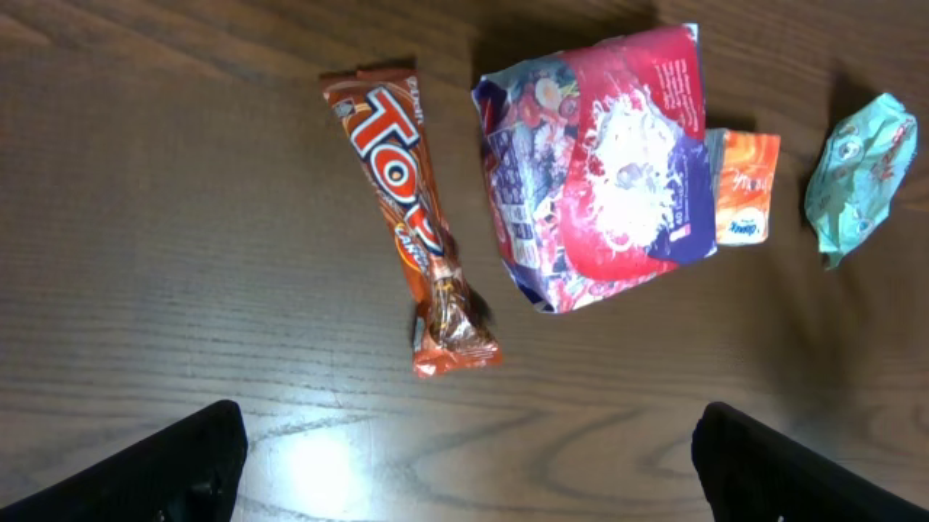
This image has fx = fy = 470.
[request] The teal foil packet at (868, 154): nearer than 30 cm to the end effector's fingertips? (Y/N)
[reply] N
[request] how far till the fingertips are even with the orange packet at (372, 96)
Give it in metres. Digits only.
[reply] 0.176
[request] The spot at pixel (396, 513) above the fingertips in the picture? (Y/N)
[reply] N
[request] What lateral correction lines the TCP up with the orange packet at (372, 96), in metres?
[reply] left: 0.048
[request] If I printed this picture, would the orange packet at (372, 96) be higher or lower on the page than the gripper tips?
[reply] higher
